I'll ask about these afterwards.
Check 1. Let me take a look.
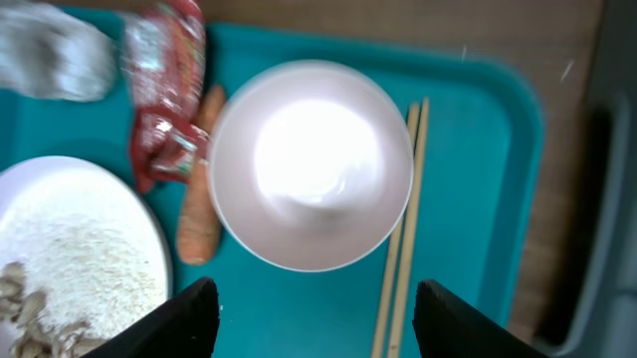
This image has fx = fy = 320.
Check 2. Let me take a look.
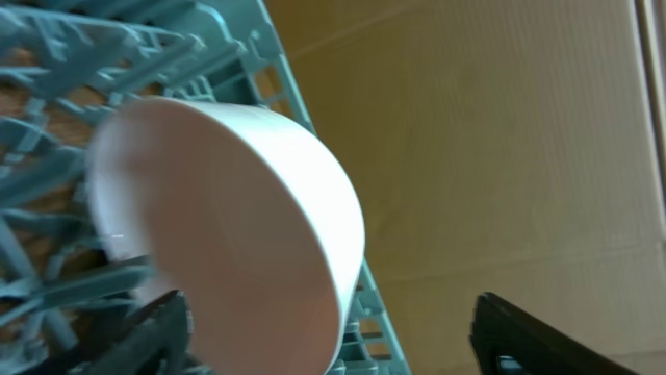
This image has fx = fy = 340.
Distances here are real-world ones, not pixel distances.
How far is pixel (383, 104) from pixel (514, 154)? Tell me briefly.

Pixel (383, 104) and pixel (514, 154) sit about 17.9 centimeters from each other.

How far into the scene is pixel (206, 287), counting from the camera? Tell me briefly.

Pixel (206, 287) lies at roughly 14.2 centimeters from the camera.

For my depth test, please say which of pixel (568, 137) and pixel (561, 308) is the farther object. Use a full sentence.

Measured from the camera, the farther of pixel (568, 137) and pixel (561, 308) is pixel (561, 308).

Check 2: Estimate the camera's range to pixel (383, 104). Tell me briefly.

Pixel (383, 104) has a depth from the camera of 45.8 centimeters.

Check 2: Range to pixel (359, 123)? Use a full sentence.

The estimated depth of pixel (359, 123) from the camera is 47.6 centimeters.

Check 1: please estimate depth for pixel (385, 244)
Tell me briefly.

Along the camera's viewing axis, pixel (385, 244) is 22.6 centimeters out.

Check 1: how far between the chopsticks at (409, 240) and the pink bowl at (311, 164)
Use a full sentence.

Taking depth into account, the chopsticks at (409, 240) and the pink bowl at (311, 164) are 8.7 centimeters apart.

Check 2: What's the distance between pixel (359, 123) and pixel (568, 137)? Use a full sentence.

Measured in 3D, the distance from pixel (359, 123) to pixel (568, 137) is 25.8 centimeters.

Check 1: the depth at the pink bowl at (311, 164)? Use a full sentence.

The depth at the pink bowl at (311, 164) is 21.2 centimeters.

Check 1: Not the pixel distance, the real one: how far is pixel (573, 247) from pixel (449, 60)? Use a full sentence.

The segment joining pixel (573, 247) and pixel (449, 60) has a length of 14.8 centimeters.

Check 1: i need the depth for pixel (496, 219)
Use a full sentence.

From where the picture was taken, pixel (496, 219) is about 21.3 centimeters away.

